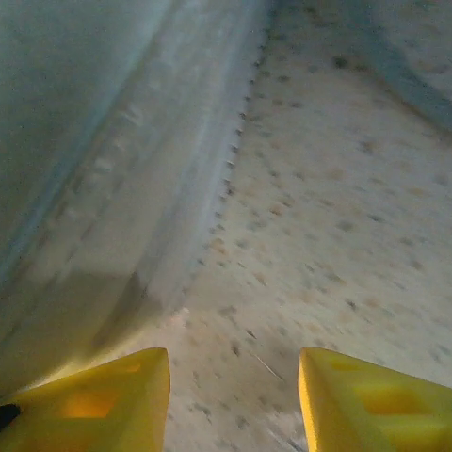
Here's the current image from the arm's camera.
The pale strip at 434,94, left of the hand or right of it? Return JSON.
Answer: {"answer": "right"}
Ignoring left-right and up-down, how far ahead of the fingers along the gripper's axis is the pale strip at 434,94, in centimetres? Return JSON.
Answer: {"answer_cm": 3.4}
